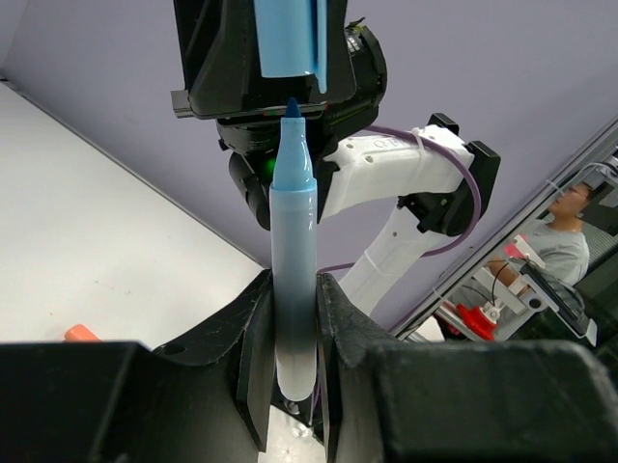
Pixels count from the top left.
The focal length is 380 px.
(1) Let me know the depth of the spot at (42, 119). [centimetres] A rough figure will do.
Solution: 71 cm
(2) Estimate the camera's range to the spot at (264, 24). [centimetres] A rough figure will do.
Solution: 10 cm
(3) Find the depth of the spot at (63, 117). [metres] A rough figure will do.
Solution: 0.79 m
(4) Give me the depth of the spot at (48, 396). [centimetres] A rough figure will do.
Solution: 3 cm
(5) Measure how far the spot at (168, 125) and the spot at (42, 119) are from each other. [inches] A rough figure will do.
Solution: 9 in
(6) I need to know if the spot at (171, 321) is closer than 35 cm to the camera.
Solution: no
